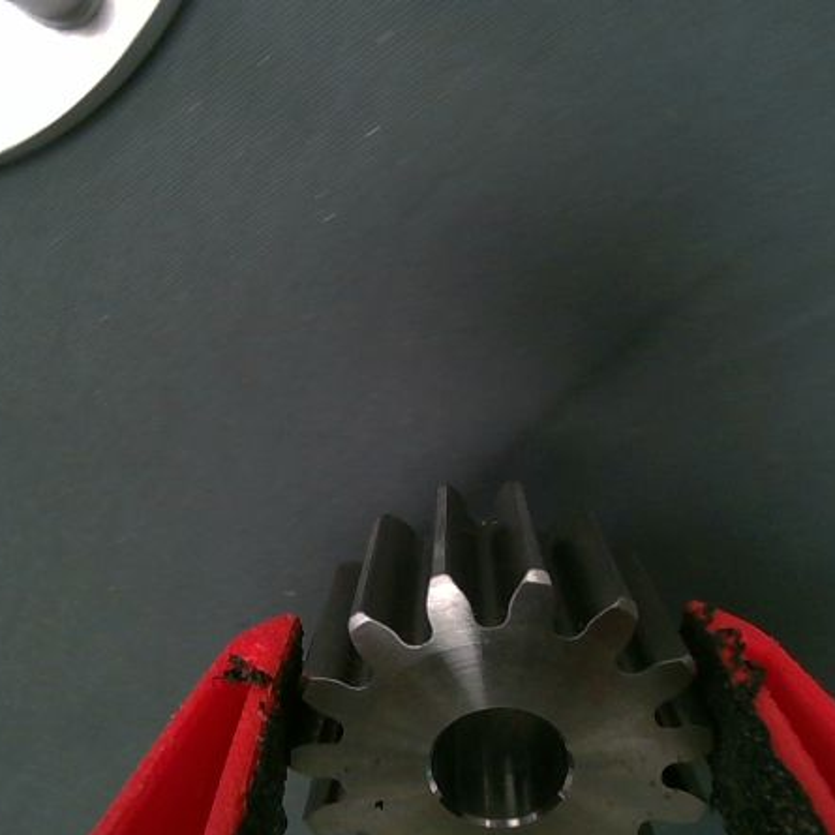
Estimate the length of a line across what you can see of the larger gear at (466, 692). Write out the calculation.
Physical size ≈ 4.1 cm
Edge pixels: (306, 692), (680, 692)
Size in the image = 680 - 306 = 374 px
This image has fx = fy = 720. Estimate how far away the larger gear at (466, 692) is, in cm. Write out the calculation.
Distance = focal length × physical size / size in the image = 720 × 4.1 / 374 = 7.9 cm
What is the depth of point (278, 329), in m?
0.134
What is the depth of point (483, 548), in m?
0.092
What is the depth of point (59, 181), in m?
0.126
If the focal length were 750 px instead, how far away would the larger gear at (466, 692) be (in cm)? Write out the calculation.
Distance = focal length × physical size / size in the image = 750 × 4.1 / 374 = 8.2 cm
